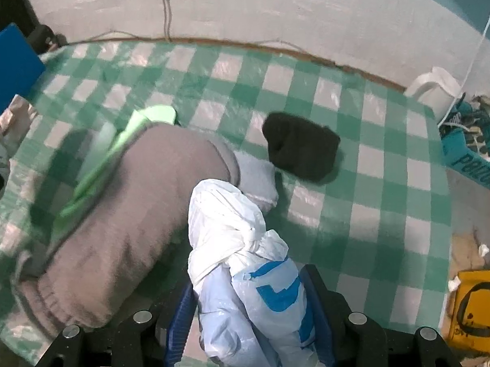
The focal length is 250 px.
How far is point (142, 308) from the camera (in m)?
0.185
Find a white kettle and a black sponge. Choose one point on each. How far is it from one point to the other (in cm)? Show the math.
White kettle: at (434, 89), depth ≈ 48.9 cm
Black sponge: at (303, 147), depth ≈ 19.9 cm
Difference across the image ≈ 53.9 cm
Depth difference = 48.9 - 19.9 = 29.0 cm
Straight-line distance = sqrt(difference across the image^2 + depth difference^2) = sqrt(53.9^2 + 29.0^2) = 61.2 cm
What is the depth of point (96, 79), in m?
0.249
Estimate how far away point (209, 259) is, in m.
0.095
